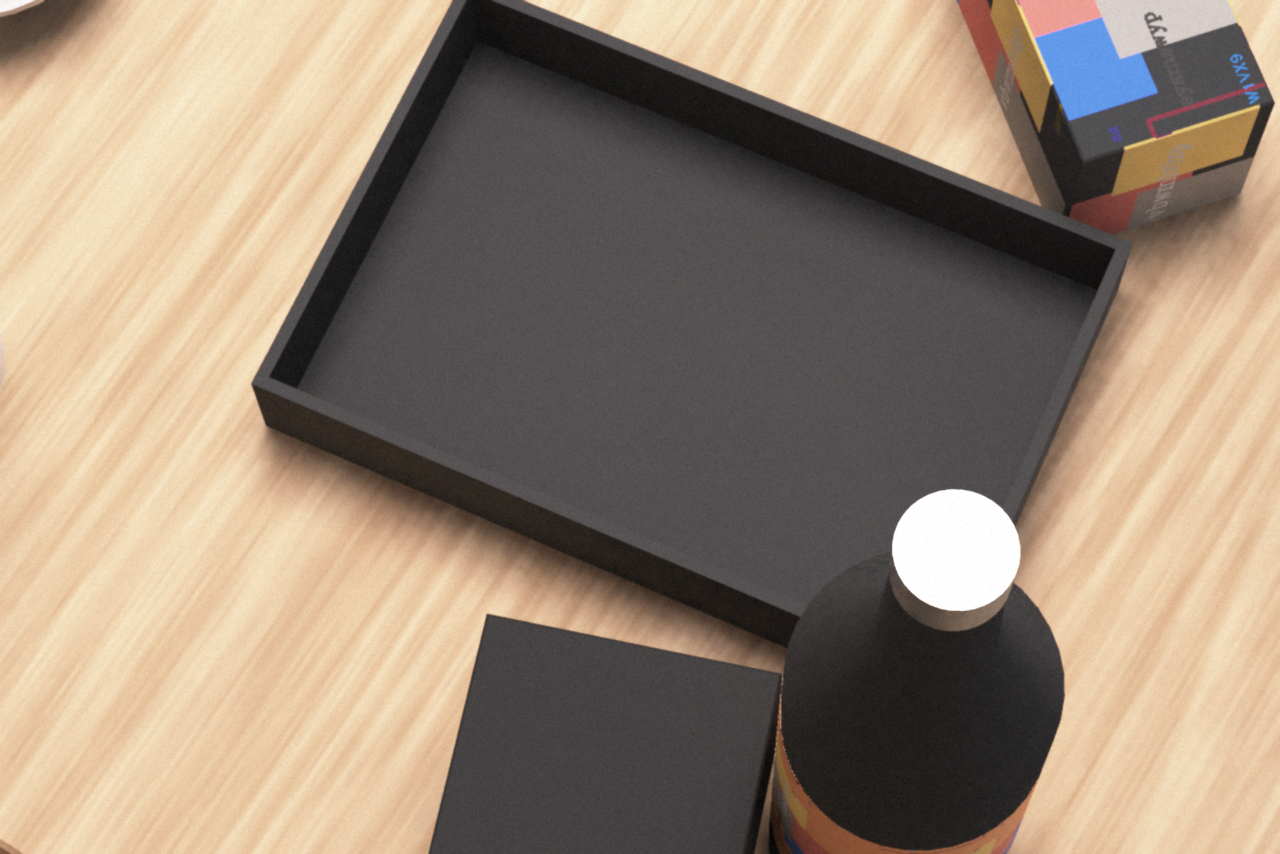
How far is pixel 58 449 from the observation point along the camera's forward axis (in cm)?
110.5

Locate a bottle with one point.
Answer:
[918,695]

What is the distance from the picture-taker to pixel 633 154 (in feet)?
3.729

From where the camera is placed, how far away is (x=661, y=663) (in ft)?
3.204

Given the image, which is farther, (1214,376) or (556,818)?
(1214,376)

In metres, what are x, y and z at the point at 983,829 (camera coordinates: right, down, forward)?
(0.094, 0.111, 0.894)

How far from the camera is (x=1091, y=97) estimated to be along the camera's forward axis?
1.064 metres

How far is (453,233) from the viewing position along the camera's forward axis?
1.127 metres

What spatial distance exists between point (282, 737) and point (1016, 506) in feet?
0.825

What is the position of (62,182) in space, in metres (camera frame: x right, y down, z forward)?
(-0.202, -0.086, 1.139)

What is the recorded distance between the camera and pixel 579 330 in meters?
1.114

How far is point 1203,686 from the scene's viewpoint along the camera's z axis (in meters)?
1.070

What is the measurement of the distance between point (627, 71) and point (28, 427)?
238 mm

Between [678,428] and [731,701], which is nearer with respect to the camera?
[731,701]

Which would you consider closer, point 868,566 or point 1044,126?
point 868,566

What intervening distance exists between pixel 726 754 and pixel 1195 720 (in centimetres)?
18.5

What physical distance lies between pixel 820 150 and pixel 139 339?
0.242 meters

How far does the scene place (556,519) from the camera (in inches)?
41.66
